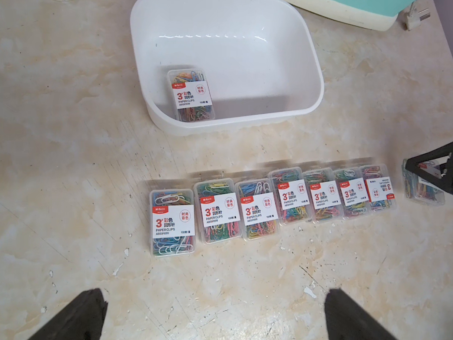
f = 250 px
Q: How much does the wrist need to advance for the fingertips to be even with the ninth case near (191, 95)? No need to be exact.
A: 10 inches
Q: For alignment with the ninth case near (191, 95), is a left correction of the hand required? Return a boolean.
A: true
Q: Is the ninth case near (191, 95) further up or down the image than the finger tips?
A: up
